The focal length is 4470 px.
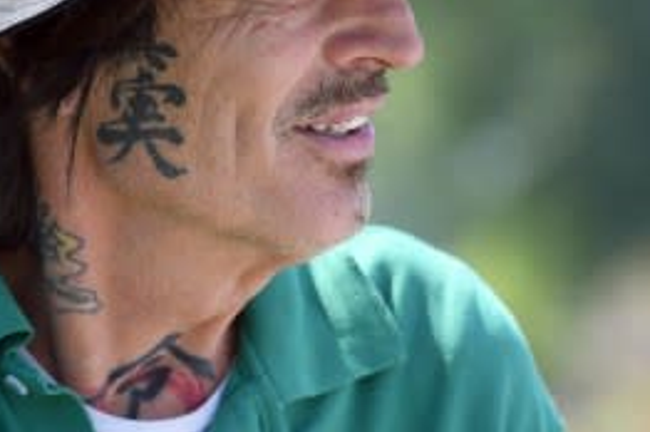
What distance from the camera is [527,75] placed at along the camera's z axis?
51479 mm

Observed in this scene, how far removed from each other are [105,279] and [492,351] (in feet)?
1.50

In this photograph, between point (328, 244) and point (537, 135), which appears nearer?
point (328, 244)

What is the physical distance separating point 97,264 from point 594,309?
3182 centimetres

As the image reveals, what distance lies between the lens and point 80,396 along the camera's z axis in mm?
4133

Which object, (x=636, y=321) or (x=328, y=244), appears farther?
(x=636, y=321)

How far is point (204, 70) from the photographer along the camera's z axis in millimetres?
4162

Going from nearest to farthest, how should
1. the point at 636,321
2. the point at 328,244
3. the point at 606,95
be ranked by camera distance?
the point at 328,244 → the point at 636,321 → the point at 606,95

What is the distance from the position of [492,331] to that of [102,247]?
1.54 feet

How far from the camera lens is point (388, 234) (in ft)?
15.3

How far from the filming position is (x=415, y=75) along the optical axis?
5226 centimetres

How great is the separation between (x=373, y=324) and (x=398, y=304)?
0.26 ft

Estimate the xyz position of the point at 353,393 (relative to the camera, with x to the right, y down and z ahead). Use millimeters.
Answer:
(28, 172, 4337)

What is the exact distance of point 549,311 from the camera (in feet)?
150

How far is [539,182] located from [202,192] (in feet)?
151

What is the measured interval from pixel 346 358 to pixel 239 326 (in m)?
0.12

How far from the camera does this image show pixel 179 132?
4.16m

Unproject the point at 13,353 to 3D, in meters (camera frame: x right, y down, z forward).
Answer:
(-0.28, 0.12, 3.98)

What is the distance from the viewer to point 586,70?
5048cm

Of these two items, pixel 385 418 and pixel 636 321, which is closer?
pixel 385 418

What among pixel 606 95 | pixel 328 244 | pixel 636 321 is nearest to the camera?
pixel 328 244

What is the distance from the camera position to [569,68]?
50884 mm

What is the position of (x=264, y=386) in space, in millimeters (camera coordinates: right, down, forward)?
(-57, 159, 4196)
